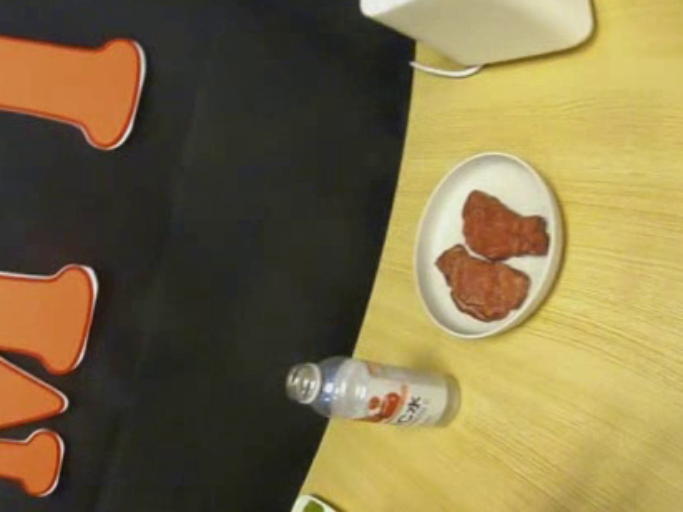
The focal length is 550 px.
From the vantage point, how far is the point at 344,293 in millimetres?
787

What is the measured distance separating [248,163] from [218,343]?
0.911ft

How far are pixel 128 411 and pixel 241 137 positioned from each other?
45.1 cm

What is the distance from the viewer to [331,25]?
726 millimetres

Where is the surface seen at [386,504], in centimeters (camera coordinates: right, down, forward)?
(8.3, 34.1, 61.3)

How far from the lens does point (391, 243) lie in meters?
0.773

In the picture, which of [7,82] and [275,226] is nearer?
[7,82]

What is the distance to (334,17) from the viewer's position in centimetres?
72.7

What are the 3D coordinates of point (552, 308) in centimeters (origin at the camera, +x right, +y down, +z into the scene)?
(21.1, 4.6, 48.8)

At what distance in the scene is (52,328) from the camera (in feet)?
1.933

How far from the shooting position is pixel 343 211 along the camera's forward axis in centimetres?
76.8

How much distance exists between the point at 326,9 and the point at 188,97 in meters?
0.272

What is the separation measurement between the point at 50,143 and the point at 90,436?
0.456m

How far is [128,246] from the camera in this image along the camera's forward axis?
630 mm

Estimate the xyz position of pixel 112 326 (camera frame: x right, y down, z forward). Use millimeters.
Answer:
(-292, 102, 632)

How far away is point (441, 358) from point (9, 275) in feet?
1.761

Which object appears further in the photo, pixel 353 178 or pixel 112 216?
pixel 353 178

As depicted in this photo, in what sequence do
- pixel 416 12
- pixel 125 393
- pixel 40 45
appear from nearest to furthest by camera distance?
pixel 416 12, pixel 40 45, pixel 125 393

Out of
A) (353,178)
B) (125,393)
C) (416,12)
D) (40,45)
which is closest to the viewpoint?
(416,12)

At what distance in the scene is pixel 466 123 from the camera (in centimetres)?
64.6

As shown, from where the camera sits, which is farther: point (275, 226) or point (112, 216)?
point (275, 226)

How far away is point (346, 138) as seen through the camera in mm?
757

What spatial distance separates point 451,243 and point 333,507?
0.448 m
